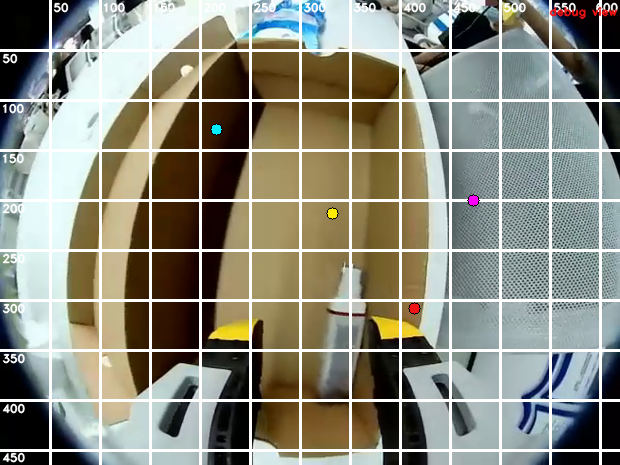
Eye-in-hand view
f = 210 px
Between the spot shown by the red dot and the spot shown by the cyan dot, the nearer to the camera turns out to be the spot shown by the red dot.
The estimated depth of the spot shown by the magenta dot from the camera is 0.199 metres.
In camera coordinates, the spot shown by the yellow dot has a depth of 0.181 metres.
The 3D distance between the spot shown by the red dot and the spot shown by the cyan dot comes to 0.187 metres.
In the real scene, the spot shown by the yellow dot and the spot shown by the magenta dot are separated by 0.183 metres, point to point.
